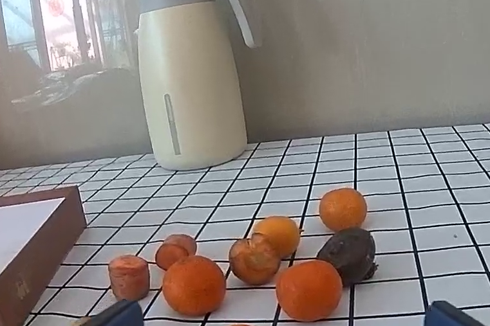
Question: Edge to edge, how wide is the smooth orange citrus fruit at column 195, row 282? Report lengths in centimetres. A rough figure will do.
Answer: ~4 centimetres

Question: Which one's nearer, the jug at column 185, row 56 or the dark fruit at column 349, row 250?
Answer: The dark fruit

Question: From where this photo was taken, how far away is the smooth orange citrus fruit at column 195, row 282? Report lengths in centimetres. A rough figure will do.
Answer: ~30 centimetres

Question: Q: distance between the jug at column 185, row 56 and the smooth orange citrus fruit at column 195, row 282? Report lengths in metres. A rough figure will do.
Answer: ~0.37 metres

